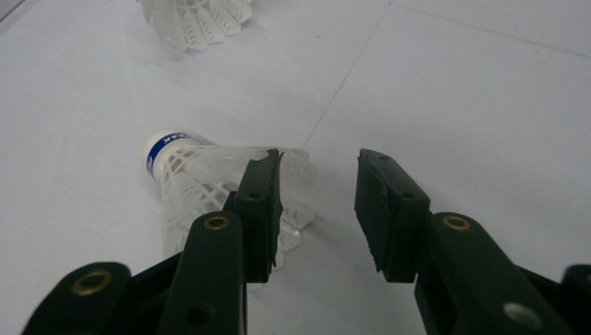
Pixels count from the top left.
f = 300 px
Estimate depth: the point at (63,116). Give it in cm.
Around 17.6 centimetres.
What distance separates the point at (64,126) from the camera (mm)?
The depth is 173 millimetres.
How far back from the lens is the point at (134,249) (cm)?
Around 14.0 centimetres.
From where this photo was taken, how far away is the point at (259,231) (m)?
Depth: 0.074 metres.
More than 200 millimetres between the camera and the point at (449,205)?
No
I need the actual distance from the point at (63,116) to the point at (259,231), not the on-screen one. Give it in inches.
My estimate is 6.7 inches.
